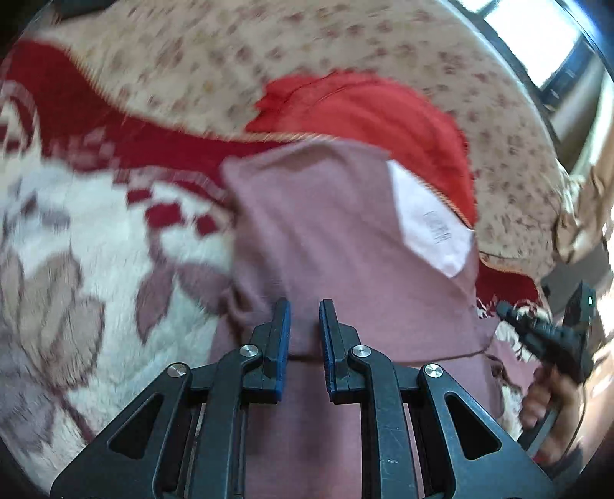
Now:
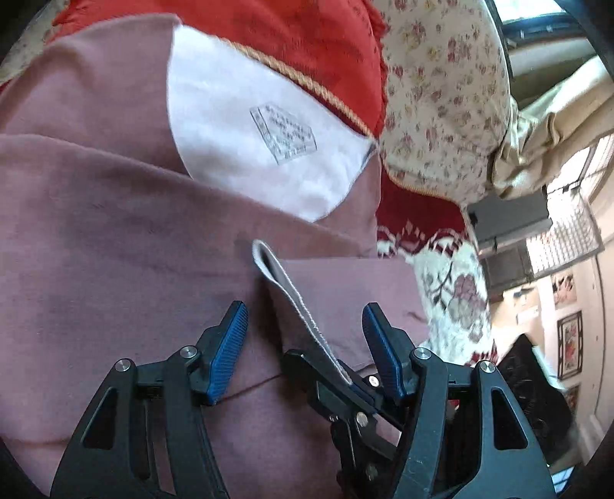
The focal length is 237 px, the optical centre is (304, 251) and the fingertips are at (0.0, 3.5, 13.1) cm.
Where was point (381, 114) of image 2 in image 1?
[474, 212]
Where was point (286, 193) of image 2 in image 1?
[439, 260]
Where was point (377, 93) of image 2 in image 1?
[470, 197]
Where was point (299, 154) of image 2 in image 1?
[443, 239]
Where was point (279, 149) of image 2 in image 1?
[435, 236]
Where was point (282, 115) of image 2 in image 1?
[436, 217]
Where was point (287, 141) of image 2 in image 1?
[438, 232]
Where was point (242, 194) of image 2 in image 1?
[424, 257]
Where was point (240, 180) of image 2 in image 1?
[423, 250]
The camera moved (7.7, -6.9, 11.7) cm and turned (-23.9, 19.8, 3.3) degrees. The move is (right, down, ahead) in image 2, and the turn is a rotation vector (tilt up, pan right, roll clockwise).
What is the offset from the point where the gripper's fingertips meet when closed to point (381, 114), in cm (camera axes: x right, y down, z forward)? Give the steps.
In image 1: (474, 212)
Lens distortion: too large to triangulate
Depth ≈ 23.6 cm
Right of the camera ≈ 9.1 cm
Down from the camera ≈ -16.2 cm
From the fingertips = (right, down, depth) - fingertips = (9.1, -16.2, 23.6) - (0.0, 3.5, 13.1) = (9.1, -19.7, 10.5) cm
Would closing now pinch that exact spot? no
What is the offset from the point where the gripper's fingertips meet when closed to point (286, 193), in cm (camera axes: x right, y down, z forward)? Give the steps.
In image 1: (439, 260)
Lens distortion: too large to triangulate
Depth ≈ 15.1 cm
Right of the camera = (x - centre x) · depth / focal length = (286 - 304) · 15.1 / 237 = -1.1 cm
Down from the camera = (y - centre y) · depth / focal length = (193 - 251) · 15.1 / 237 = -3.7 cm
From the fingertips = (right, down, depth) - fingertips = (-1.1, -3.7, 15.1) - (0.0, 3.5, 13.1) = (-1.1, -7.2, 2.0) cm
Would closing now pinch that exact spot? no
